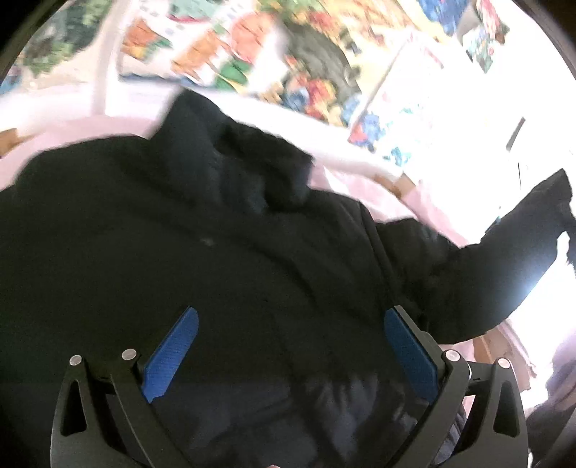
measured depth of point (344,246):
29.4 cm.
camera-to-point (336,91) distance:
37.7 cm.
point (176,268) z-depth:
17.6 cm.
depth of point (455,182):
72.5 cm.
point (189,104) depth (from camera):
18.6 cm.
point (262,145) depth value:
28.4 cm.
